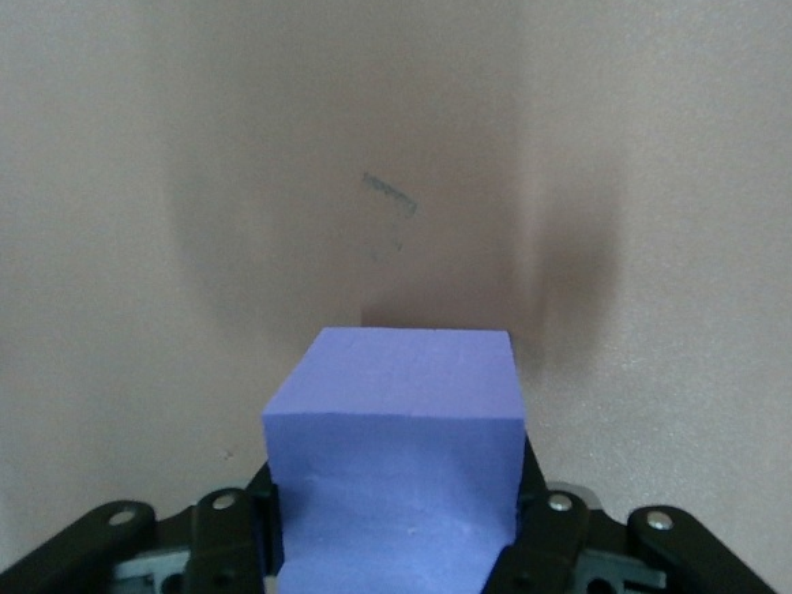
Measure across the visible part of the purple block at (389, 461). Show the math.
Real size: about 5.7 cm
Edges: (269, 461), (521, 461)
Size in the image = 521 - 269 = 252 px
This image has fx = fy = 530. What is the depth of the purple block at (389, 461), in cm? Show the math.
Depth = focal length * real size / size in the image = 530 * 5.7 / 252 = 12.0 cm
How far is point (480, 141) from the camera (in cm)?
16.0
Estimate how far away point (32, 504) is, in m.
0.224
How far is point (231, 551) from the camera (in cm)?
9.1
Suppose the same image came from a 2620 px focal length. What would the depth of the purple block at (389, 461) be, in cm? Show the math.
Depth = focal length * real size / size in the image = 2620 * 5.7 / 252 = 59.3 cm
